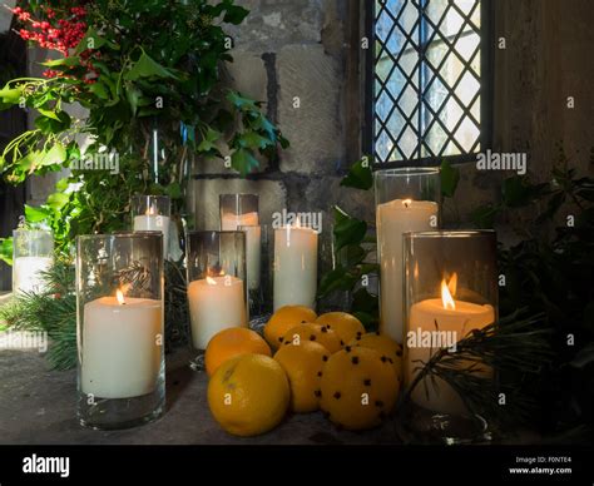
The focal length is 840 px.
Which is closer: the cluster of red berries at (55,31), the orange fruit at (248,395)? orange fruit
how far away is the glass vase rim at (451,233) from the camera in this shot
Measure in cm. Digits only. 78.0
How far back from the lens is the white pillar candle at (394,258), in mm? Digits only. 949
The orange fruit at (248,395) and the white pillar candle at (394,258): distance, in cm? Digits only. 25.2
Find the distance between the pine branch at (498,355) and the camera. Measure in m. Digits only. 0.767
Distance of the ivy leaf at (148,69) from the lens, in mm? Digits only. 1361
